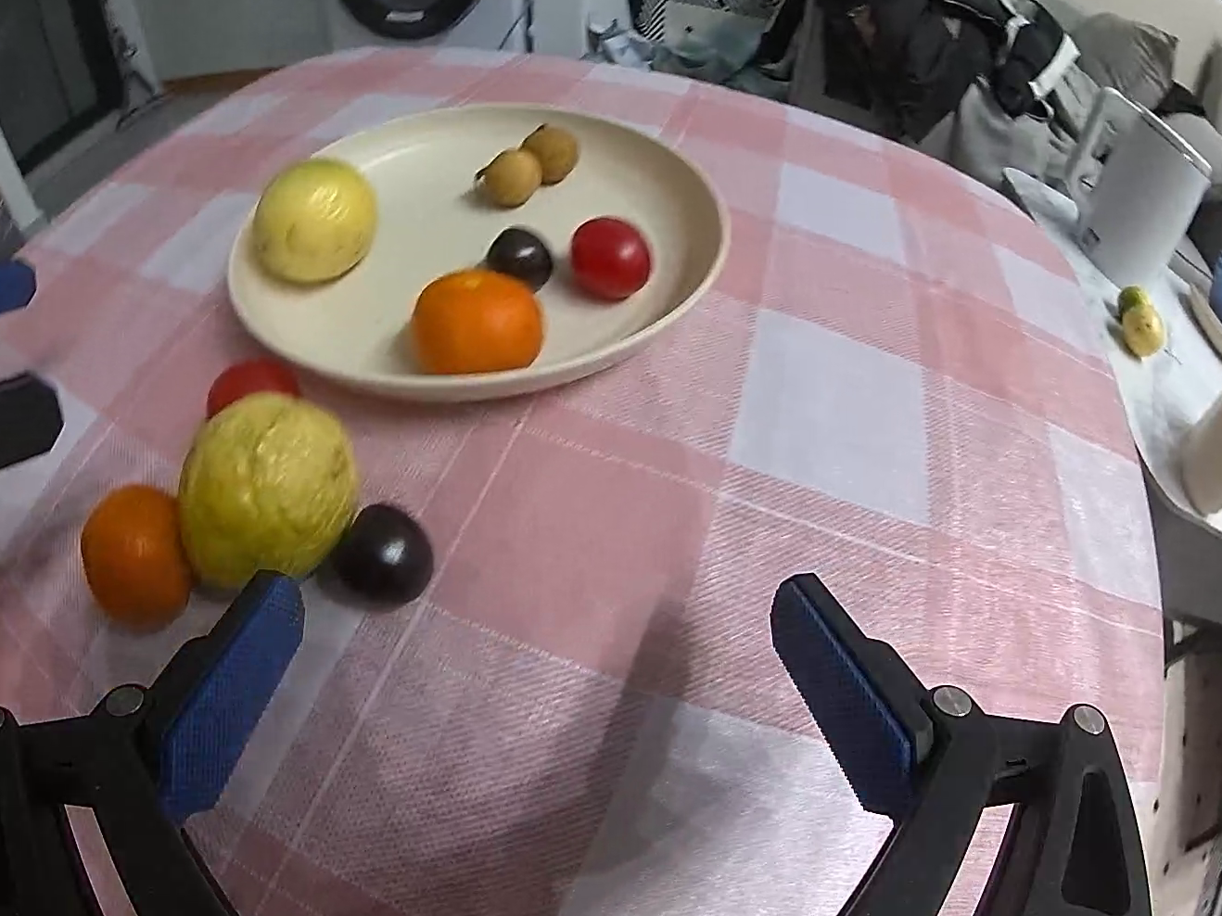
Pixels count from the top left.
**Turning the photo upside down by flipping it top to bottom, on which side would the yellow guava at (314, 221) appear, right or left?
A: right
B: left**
B

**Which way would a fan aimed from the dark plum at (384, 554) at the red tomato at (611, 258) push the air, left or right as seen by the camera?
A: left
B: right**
B

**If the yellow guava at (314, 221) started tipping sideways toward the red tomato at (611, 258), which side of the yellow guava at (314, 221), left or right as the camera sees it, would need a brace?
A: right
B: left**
A

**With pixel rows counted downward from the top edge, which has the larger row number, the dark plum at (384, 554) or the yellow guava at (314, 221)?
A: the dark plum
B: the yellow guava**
A

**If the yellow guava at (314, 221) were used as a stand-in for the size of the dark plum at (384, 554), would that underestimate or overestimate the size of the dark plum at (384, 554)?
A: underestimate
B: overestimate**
B

